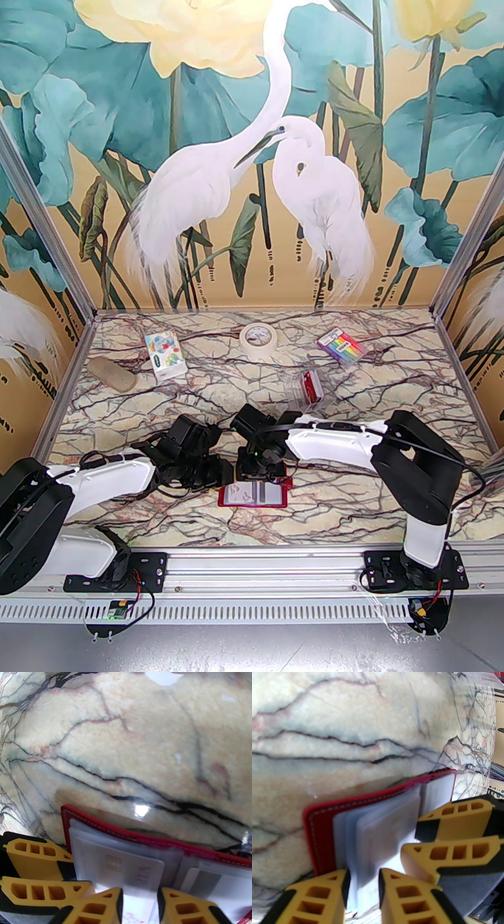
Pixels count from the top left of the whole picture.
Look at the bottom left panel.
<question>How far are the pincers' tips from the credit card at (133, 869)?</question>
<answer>1.3cm in a straight line.</answer>
